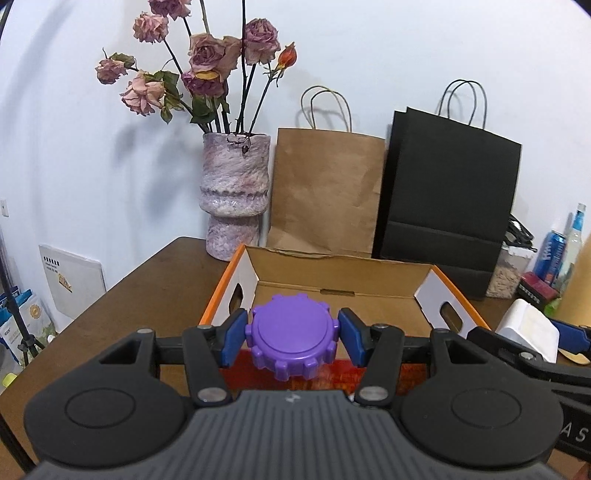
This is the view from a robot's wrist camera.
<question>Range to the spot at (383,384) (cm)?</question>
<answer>6.4 cm</answer>
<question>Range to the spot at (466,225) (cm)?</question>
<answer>43.6 cm</answer>
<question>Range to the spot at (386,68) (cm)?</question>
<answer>45.2 cm</answer>
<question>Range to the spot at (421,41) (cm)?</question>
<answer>41.3 cm</answer>
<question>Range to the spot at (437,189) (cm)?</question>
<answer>42.7 cm</answer>
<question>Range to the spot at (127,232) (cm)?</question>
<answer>67.8 cm</answer>
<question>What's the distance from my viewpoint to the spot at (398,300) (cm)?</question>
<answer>45.4 cm</answer>
